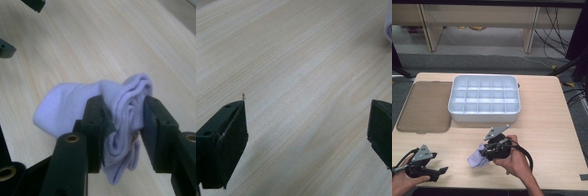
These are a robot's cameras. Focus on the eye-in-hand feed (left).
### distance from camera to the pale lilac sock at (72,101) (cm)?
Approx. 11 centimetres.

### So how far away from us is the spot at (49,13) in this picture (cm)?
Approx. 25 centimetres.

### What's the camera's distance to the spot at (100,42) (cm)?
Approx. 22 centimetres.

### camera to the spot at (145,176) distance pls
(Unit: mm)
Approx. 157 millimetres.

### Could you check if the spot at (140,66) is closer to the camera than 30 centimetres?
Yes.

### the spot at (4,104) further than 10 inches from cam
No.

